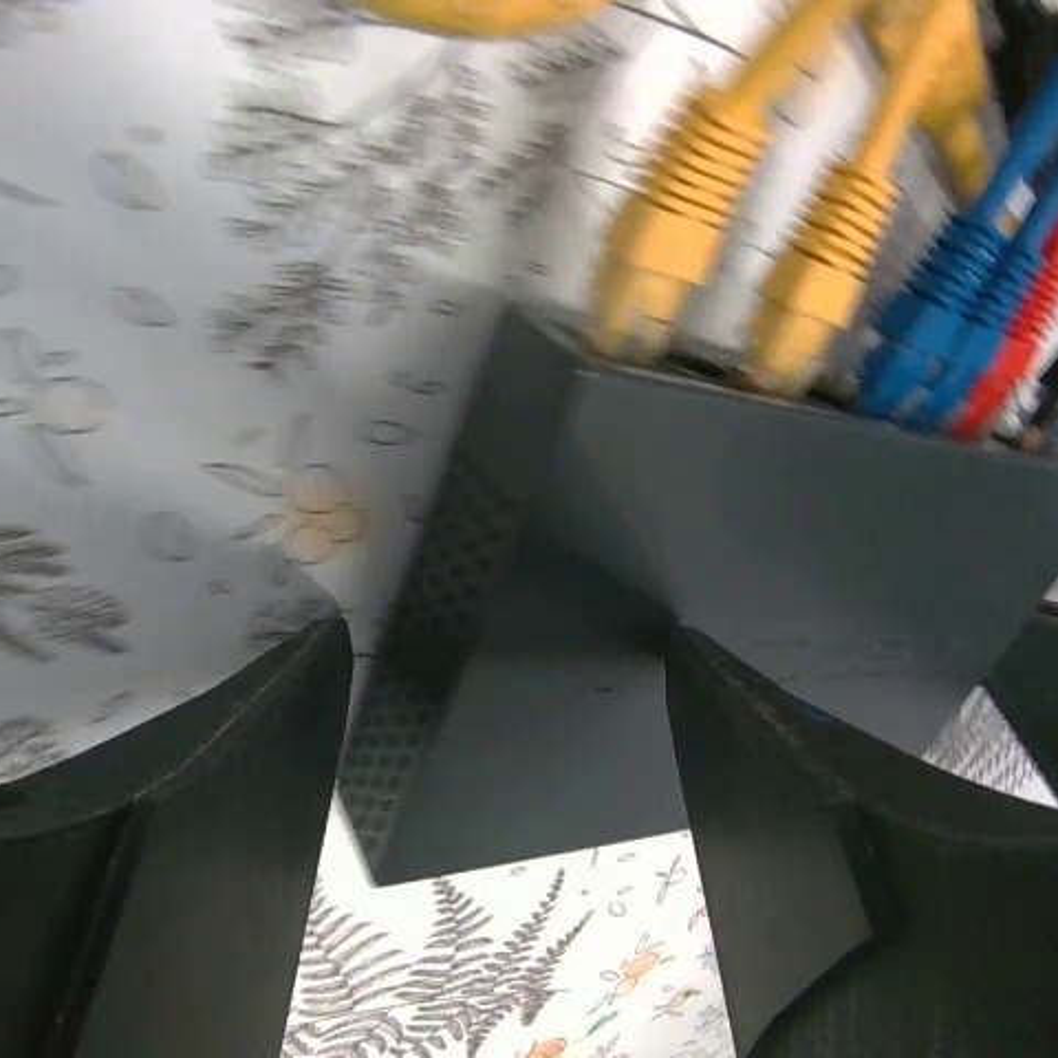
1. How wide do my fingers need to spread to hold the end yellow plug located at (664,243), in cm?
1.4 centimeters.
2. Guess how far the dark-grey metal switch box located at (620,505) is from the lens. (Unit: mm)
127 millimeters.
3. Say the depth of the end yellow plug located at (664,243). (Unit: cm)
11.2 centimeters.
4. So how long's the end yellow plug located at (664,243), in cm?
3.5 centimeters.
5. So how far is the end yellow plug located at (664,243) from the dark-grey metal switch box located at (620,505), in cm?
3.7 centimeters.
